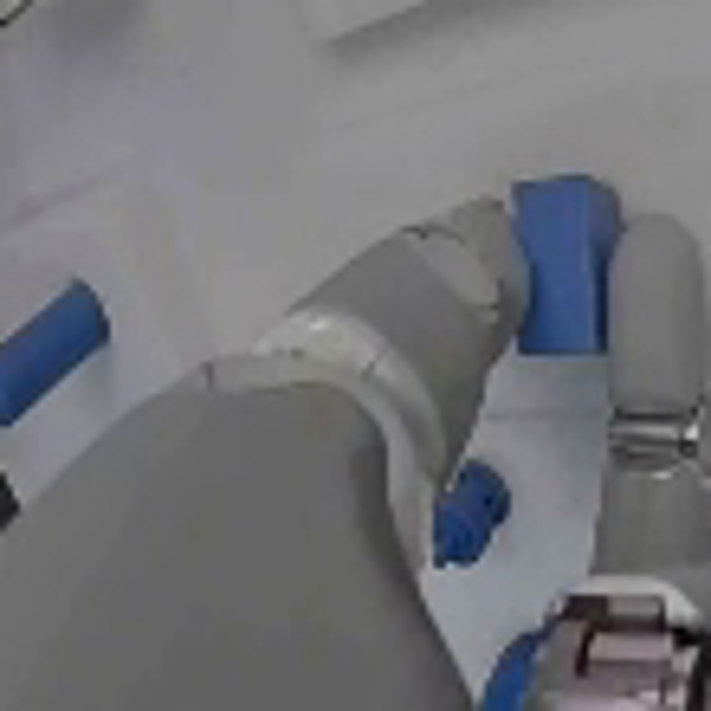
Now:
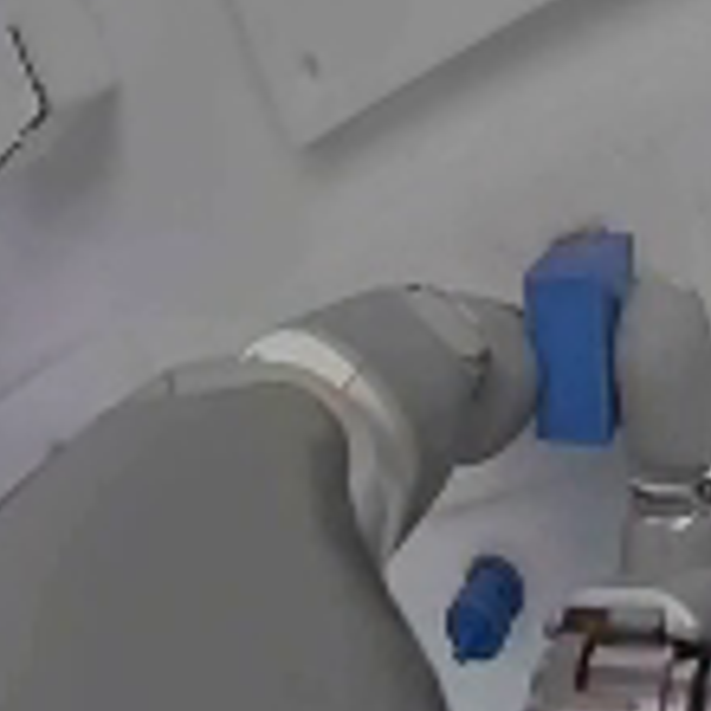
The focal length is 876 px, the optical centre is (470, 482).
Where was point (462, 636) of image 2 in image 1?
[444, 539]
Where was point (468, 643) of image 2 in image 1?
[449, 546]
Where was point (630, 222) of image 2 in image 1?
[638, 186]
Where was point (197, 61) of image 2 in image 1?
out of view
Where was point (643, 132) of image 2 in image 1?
[664, 102]
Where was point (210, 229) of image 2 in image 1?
[228, 98]
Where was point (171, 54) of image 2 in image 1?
out of view
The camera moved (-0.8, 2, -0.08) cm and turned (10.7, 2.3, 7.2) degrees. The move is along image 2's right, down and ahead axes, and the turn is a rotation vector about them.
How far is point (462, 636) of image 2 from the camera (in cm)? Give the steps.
Match in image 1: (444, 539)
Lens distortion: too large to triangulate
Depth by eye ≈ 18.7 cm
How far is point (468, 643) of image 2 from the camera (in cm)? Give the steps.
Match in image 1: (449, 546)
Lens distortion: too large to triangulate
Depth by eye ≈ 18.7 cm
